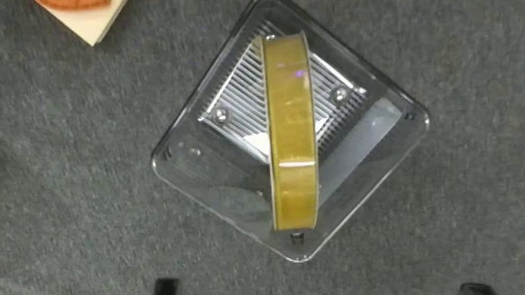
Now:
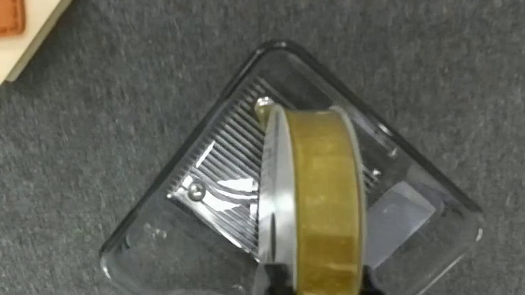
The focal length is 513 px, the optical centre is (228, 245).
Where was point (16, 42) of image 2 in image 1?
[105, 12]
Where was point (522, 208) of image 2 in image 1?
[507, 125]
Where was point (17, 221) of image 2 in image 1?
[103, 152]
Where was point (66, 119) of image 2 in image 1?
[139, 70]
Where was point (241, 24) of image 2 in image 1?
out of view
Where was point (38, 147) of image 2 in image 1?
[119, 92]
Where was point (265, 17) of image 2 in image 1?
out of view
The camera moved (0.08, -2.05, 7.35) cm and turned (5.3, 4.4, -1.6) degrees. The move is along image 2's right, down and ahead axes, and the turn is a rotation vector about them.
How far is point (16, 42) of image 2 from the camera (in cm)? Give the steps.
Same point in image 1: (105, 12)
Lens distortion: small
With the camera's turn undone = (105, 12) rotated by (-5.3, -4.4, 1.6) degrees = (74, 59)
Shift in x = 74 - 16 = 58 px
Pixels from centre = 74 - 228 = -154 px
Depth = (focal length · move right - pixels from centre · move ahead) / shift = (513 · 0.08 - (-154) · 7.35) / 58 = (41.04 - (-1131.9)) / 58 = 1172.94 / 58 = 20.2 cm
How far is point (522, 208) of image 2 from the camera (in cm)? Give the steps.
Same point in image 1: (507, 125)
Lens distortion: small
With the camera's turn undone = (507, 125) rotated by (-5.3, -4.4, 1.6) degrees = (456, 184)
Shift in x = 456 - 522 = -66 px
Pixels from centre = 456 - 228 = 228 px
Depth = (focal length · move right - pixels from centre · move ahead) / shift = (513 · 0.08 - 228 · 7.35) / (-66) = (41.04 - 1675.8) / (-66) = -1634.76 / (-66) = 24.8 cm
